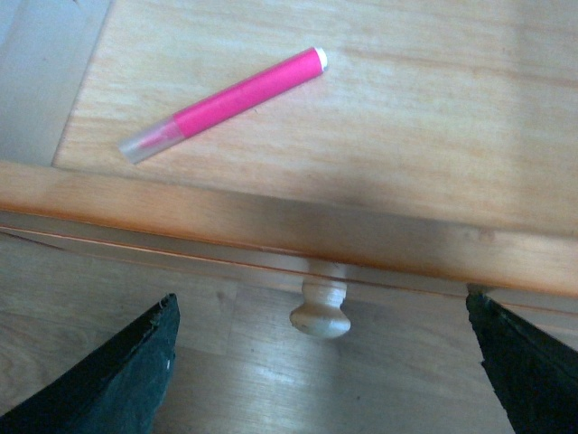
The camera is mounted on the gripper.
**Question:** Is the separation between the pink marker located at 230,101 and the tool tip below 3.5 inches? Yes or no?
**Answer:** No

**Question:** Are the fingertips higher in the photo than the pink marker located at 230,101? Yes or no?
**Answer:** No

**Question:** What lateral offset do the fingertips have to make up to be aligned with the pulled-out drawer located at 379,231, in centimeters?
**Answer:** 1.4 centimeters right

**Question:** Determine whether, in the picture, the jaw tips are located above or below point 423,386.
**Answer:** Above

